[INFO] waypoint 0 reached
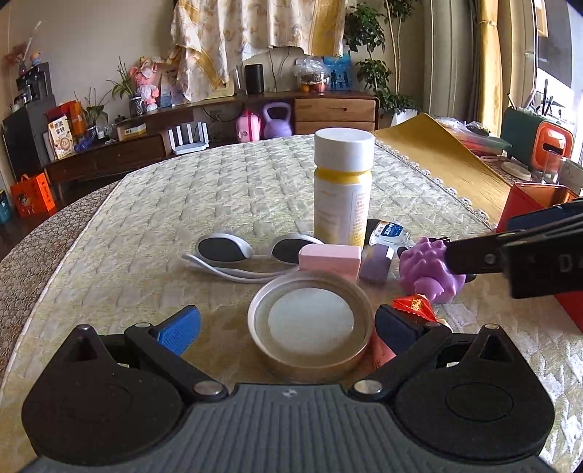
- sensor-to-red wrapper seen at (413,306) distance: 142 millimeters.
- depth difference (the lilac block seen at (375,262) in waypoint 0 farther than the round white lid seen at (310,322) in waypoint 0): 47 millimeters.
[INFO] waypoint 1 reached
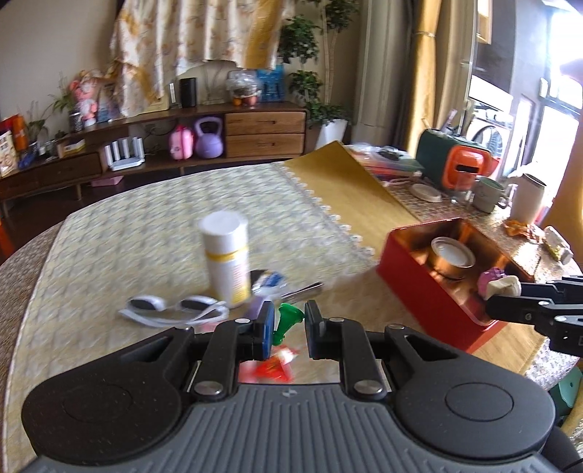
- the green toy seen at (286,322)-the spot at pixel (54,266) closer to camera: The green toy seen at (286,322).
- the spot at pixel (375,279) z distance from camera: 353 millimeters.
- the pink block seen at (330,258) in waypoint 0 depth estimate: 176 millimeters.
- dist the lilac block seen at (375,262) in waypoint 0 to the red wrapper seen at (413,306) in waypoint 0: 68 millimeters.
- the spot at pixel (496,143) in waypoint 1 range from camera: 1656 millimeters.
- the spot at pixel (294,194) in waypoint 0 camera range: 339 millimeters.
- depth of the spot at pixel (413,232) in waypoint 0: 263 millimeters.
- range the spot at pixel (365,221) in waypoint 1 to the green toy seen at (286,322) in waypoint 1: 378 millimeters.
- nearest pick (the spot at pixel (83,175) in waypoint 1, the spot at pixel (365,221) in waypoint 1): The spot at pixel (365,221) in waypoint 1.
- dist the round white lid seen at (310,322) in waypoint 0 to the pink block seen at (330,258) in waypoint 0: 43 millimeters.
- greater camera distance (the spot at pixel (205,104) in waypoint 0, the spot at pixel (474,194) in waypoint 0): The spot at pixel (205,104) in waypoint 0.
